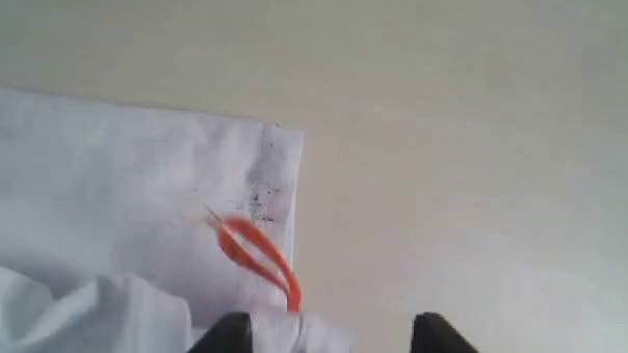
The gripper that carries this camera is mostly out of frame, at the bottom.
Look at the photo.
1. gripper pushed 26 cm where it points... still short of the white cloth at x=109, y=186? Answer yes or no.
No.
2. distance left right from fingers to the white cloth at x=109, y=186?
Left: 10.6 cm.
